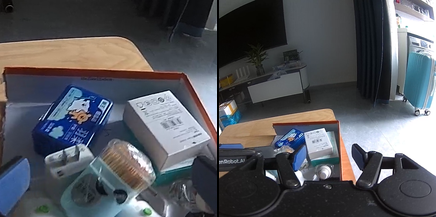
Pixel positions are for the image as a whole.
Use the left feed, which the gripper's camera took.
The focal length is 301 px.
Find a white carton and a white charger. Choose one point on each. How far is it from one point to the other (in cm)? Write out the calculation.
White carton: pixel (165, 129), depth ~ 28.3 cm
White charger: pixel (66, 163), depth ~ 24.5 cm
Difference across the image ~ 9.2 cm
Depth difference = 28.3 - 24.5 = 3.8 cm
Straight-line distance = sqrt(difference across the image**2 + depth difference**2) = sqrt(9.2**2 + 3.8**2) = 10.0 cm
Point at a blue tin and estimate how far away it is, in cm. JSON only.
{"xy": [73, 125], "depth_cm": 30.0}
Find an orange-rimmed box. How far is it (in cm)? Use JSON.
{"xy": [22, 116], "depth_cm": 33.8}
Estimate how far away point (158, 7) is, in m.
1.380
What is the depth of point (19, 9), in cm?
130.2
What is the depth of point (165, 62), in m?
1.180
